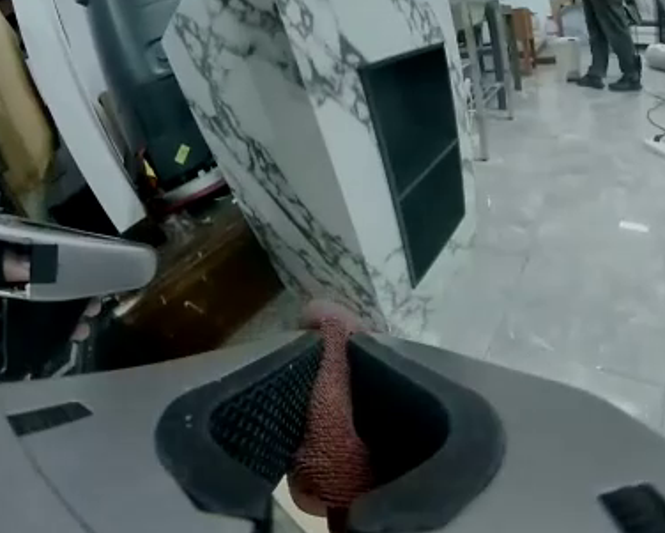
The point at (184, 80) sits 43.5 cm from the camera.
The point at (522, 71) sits 201.7 cm from the camera.
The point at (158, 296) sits 63.2 cm from the camera.
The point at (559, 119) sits 116.7 cm from the camera.
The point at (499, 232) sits 77.1 cm from the camera.
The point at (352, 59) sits 26.0 cm from the camera.
